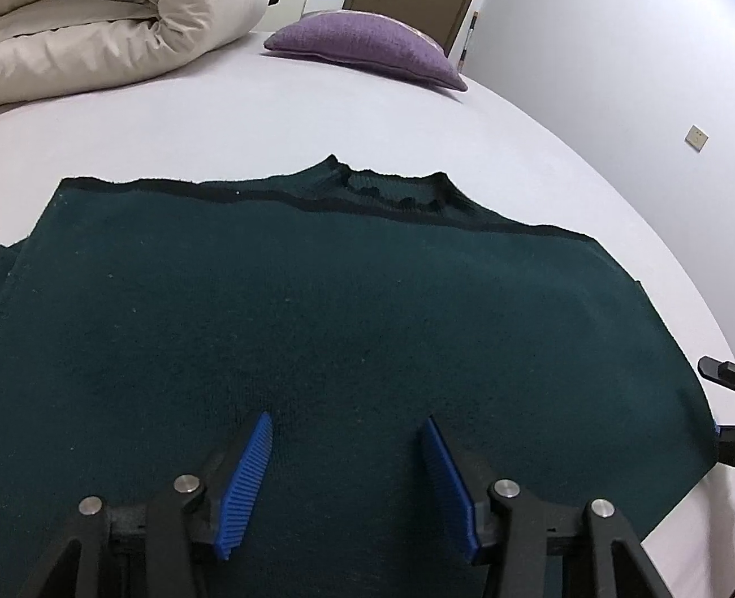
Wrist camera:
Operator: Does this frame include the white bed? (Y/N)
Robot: Y.
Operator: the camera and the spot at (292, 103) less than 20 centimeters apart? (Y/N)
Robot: N.
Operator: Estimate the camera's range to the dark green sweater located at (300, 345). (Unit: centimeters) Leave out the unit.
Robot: 14.0
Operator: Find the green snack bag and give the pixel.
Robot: Not in the image.
